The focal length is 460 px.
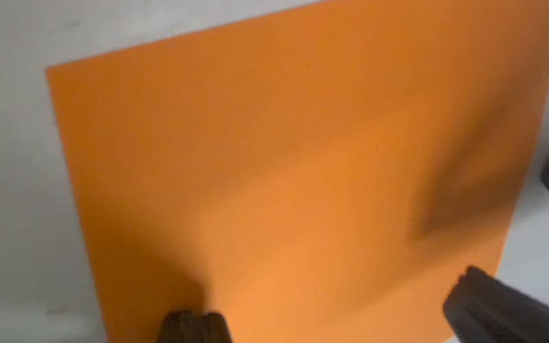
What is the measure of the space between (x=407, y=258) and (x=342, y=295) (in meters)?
0.021

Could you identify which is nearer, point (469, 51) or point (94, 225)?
point (94, 225)

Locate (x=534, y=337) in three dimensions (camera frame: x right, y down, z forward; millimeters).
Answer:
(52, 30, 115)

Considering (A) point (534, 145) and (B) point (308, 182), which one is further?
(A) point (534, 145)

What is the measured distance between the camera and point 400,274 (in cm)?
13.8

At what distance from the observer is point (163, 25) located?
0.208ft

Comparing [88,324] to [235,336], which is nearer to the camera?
[88,324]

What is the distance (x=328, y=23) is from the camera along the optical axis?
7.9cm

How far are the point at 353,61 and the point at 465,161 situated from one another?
2.07 inches

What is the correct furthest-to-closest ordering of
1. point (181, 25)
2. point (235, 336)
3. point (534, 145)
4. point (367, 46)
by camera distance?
1. point (534, 145)
2. point (235, 336)
3. point (367, 46)
4. point (181, 25)

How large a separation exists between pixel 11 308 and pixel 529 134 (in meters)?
0.128

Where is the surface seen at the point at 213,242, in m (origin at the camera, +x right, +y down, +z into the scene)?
(-0.012, 0.012, 0.094)

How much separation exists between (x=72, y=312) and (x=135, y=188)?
0.025 metres

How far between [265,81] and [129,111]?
0.078 feet

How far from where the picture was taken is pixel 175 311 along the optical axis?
0.098 metres

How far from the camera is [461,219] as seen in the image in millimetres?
141

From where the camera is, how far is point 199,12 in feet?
0.214

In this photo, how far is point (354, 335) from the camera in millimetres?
142

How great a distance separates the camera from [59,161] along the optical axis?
6.7 cm

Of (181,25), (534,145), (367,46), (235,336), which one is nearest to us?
(181,25)

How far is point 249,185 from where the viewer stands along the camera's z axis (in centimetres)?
9.1

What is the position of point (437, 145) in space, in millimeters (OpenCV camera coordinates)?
(37, -7, 116)
